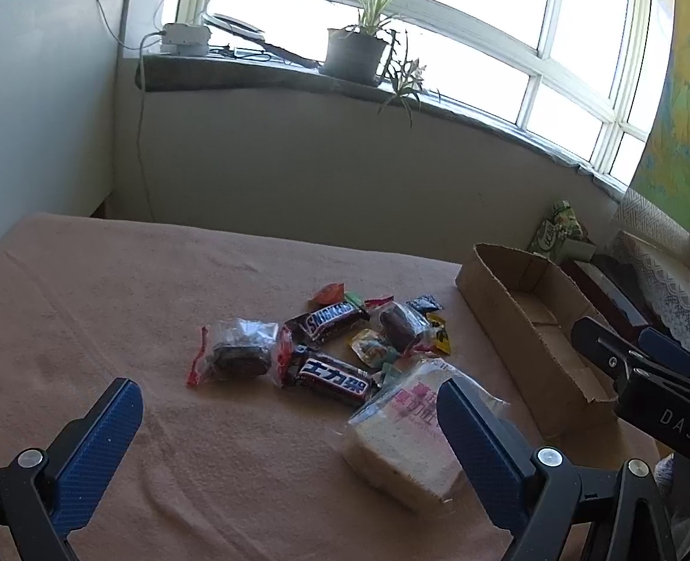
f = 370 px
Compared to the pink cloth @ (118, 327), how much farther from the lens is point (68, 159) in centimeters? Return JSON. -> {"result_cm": 20.7}
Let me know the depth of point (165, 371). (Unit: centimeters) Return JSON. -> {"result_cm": 25.0}
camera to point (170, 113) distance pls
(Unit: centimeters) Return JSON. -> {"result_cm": 64.9}
